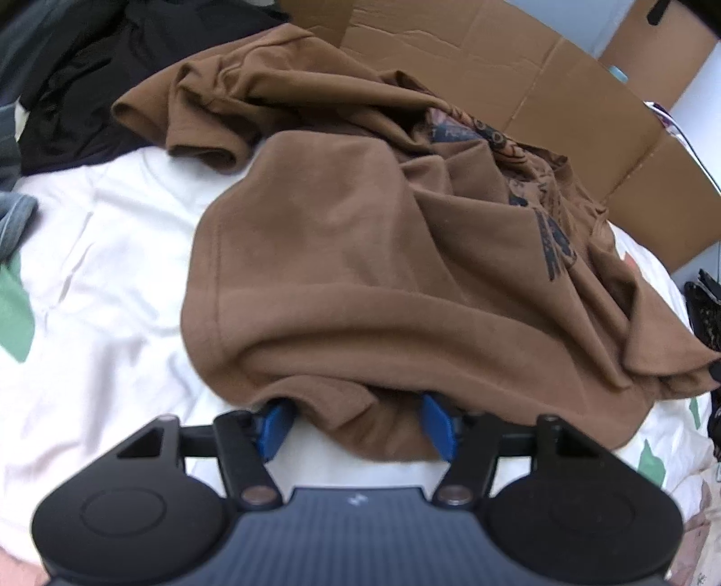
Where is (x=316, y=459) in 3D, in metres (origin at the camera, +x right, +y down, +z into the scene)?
(-0.020, 0.065, 0.139)

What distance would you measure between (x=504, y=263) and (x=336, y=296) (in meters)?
0.11

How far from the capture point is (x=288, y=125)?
0.21m

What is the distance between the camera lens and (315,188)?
0.15 metres

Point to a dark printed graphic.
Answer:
[549, 242]

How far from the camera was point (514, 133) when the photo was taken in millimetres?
445

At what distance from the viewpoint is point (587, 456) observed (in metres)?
0.07

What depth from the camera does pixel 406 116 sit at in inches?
8.28

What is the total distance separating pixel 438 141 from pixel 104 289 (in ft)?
0.74

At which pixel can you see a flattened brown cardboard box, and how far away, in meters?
[518, 77], 0.369 meters

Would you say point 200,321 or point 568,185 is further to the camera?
point 568,185

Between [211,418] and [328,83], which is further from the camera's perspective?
[328,83]

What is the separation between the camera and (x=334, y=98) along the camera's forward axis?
19.0cm

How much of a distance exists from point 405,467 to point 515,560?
4.18 inches

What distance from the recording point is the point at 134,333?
14.6 cm

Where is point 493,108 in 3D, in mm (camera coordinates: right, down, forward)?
(216, -337, 427)

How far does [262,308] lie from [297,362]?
2.5cm

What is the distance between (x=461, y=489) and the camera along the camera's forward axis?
60mm

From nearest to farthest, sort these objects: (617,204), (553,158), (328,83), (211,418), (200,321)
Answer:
(200,321) → (211,418) → (328,83) → (553,158) → (617,204)
